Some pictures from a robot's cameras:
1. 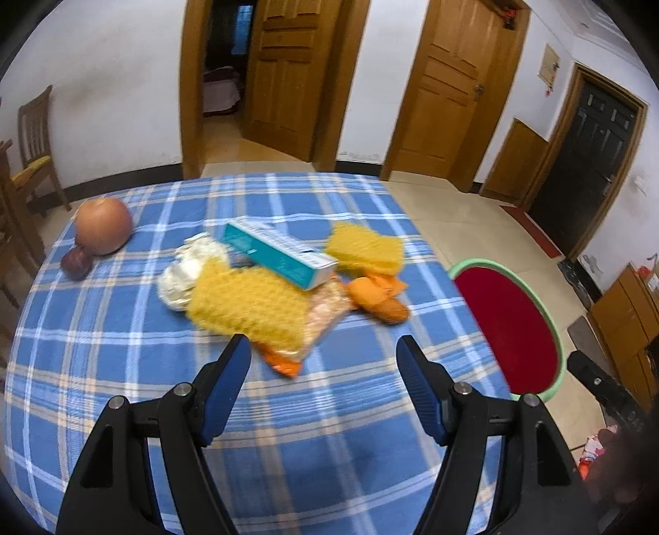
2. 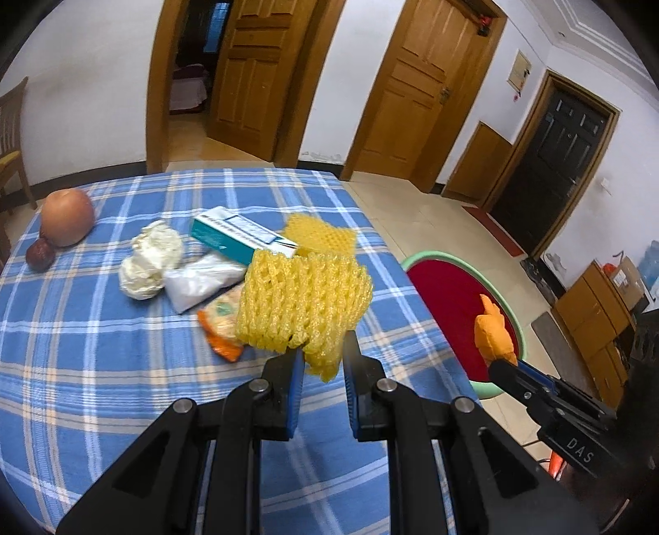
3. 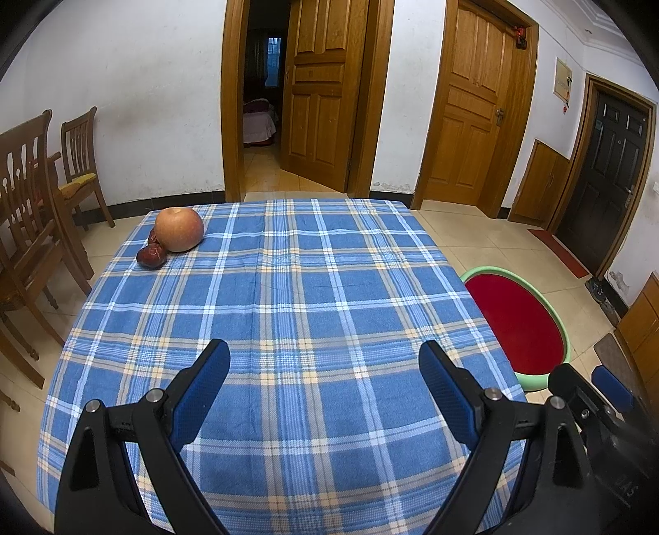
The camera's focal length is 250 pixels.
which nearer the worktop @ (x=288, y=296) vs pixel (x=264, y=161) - the worktop @ (x=288, y=296)
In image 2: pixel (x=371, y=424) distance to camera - 64mm
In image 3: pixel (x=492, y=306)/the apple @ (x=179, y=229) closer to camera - the apple @ (x=179, y=229)
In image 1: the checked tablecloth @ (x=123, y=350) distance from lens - 156mm
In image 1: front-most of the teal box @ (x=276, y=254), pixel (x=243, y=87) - the teal box @ (x=276, y=254)
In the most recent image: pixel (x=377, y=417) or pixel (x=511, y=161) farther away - pixel (x=511, y=161)
